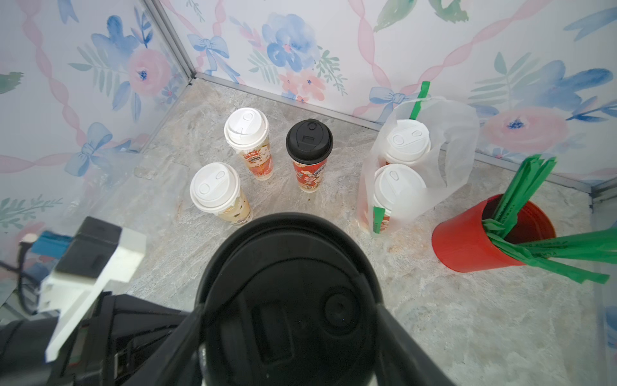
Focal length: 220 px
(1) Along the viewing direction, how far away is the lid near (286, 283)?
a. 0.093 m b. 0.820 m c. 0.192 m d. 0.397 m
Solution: a.
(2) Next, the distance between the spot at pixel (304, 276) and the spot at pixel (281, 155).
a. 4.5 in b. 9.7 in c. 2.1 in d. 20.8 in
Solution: d.
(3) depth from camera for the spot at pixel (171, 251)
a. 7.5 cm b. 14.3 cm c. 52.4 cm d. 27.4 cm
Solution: c.
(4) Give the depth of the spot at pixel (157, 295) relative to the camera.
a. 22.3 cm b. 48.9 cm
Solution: b.
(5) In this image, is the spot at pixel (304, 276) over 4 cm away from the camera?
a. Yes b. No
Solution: a.
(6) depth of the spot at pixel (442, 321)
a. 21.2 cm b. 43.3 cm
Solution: b.
